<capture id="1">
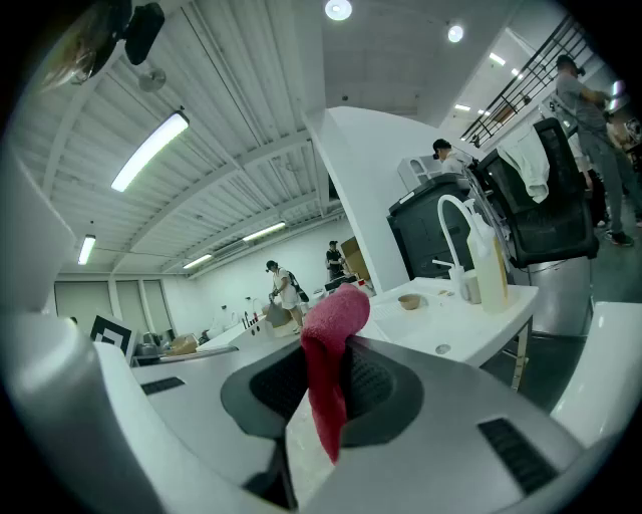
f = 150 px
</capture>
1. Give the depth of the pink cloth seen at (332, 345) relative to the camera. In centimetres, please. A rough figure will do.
about 8 centimetres
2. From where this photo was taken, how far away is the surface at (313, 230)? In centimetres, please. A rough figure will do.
about 464 centimetres
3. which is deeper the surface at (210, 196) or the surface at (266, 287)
the surface at (266, 287)
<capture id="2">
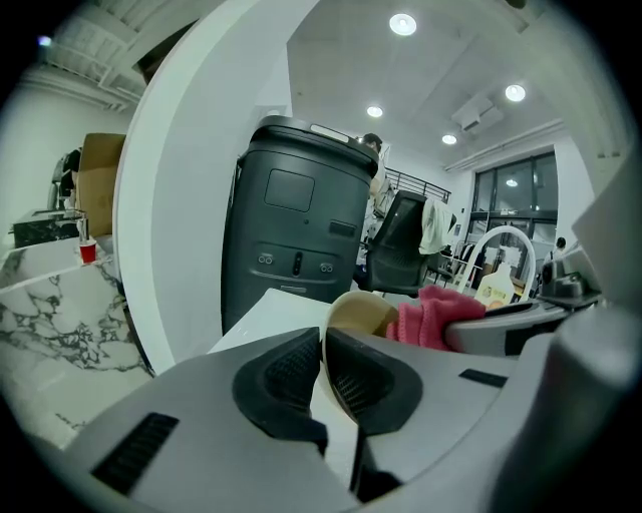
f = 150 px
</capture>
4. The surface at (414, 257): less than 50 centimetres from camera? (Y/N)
N
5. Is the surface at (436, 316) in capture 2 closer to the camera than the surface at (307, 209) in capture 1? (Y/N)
Y
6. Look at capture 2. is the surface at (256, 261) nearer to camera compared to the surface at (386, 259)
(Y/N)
Y
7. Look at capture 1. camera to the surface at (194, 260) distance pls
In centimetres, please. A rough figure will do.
about 408 centimetres
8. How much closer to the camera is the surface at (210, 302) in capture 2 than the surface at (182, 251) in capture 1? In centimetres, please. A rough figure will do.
331 centimetres
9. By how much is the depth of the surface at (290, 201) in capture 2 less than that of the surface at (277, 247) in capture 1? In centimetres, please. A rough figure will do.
416 centimetres
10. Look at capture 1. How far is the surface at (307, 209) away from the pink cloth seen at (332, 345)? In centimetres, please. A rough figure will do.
about 440 centimetres
